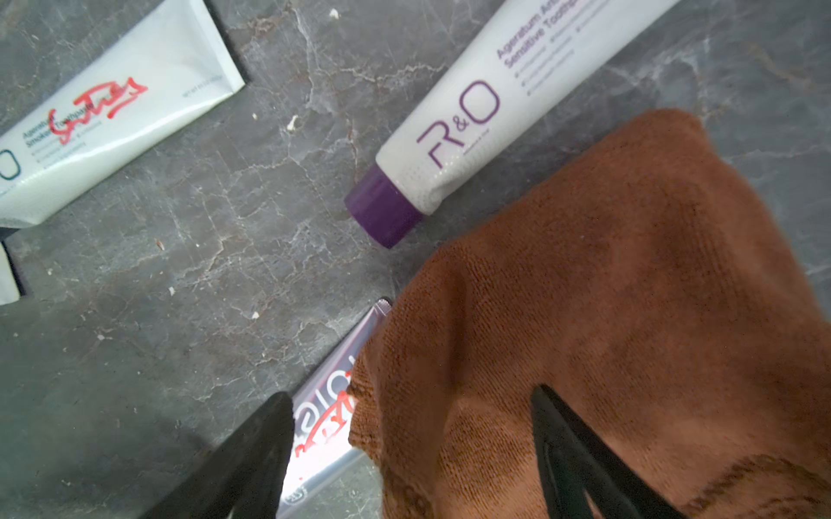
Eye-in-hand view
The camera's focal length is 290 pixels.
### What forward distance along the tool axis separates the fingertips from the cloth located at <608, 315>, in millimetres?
28 mm

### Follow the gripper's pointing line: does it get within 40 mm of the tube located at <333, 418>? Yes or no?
no

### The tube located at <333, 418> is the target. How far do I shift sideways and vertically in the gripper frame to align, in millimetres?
left by 42 mm and down by 58 mm

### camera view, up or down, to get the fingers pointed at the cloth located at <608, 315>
up

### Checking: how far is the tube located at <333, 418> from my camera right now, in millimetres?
158 mm

